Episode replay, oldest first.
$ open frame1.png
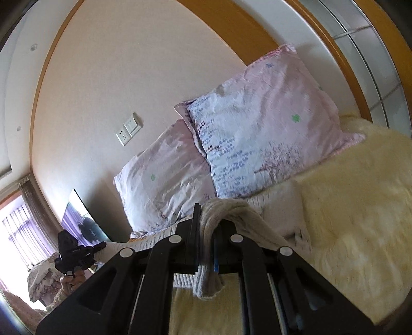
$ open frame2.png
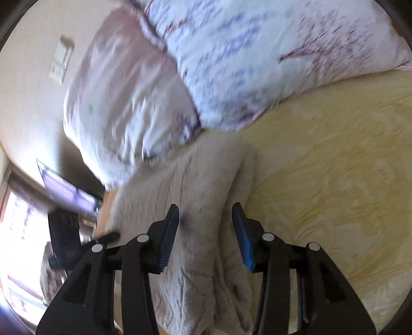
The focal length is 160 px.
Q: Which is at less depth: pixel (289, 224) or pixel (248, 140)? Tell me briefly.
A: It's pixel (289, 224).
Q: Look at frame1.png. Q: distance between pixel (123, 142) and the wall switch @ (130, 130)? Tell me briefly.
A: roughly 9.4 cm
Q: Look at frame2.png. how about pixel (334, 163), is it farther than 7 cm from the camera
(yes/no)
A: yes
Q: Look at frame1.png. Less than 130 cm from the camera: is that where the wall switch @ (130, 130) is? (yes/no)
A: yes
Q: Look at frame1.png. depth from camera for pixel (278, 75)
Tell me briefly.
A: It's roughly 36.8 cm from the lens.
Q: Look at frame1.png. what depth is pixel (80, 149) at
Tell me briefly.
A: That's 87.4 cm.
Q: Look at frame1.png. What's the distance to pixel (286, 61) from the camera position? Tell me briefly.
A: 37.1 cm.
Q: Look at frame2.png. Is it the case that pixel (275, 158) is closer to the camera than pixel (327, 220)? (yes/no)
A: no
